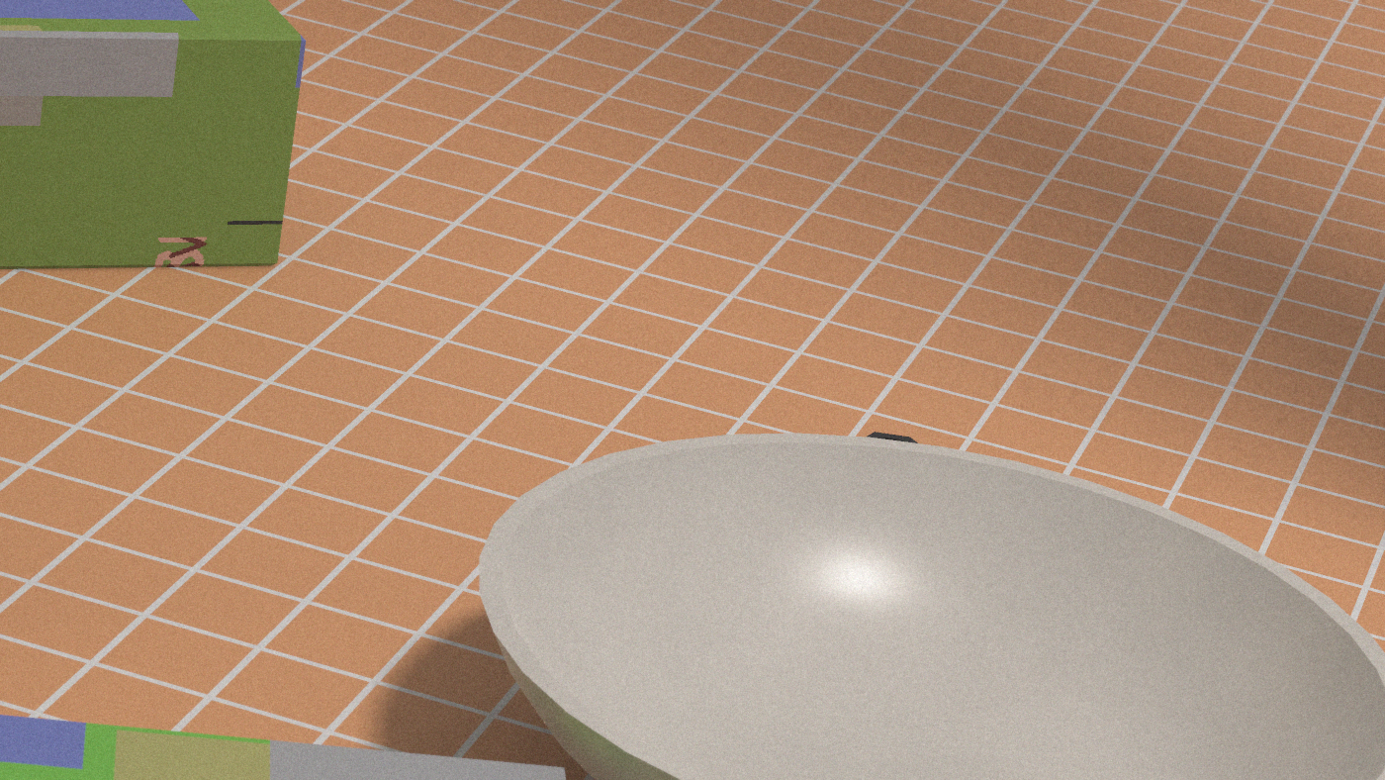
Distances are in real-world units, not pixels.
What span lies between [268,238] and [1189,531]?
0.580ft

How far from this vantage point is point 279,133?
663 mm

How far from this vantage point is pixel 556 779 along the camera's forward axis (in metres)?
0.484

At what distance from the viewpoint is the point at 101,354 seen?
0.630m

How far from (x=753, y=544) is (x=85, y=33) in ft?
0.487

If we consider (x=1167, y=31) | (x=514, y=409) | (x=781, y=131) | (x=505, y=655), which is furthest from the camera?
(x=1167, y=31)

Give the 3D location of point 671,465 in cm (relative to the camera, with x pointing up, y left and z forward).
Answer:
(-1.0, 0.3, 56.2)

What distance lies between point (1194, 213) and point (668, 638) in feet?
0.814

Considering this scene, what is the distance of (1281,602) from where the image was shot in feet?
1.817

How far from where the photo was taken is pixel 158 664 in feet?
1.772

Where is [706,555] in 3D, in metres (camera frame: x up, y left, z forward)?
(-0.022, -0.002, 0.562)

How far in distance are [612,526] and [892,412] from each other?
0.376 feet

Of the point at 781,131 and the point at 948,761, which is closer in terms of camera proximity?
the point at 948,761

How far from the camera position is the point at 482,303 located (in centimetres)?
67.3

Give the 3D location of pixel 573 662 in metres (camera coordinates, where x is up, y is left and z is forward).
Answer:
(-0.035, 0.015, 0.531)

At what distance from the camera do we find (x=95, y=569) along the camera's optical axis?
22.15 inches

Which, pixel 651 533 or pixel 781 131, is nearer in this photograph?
pixel 651 533

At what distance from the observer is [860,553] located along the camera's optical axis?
571mm

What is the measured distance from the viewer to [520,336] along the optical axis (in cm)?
66.3

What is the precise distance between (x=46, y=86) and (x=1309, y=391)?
21.5cm

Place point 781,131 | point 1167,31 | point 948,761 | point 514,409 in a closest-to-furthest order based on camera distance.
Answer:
point 948,761 < point 514,409 < point 781,131 < point 1167,31

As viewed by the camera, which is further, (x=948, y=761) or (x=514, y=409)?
(x=514, y=409)

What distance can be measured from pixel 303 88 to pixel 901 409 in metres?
0.152
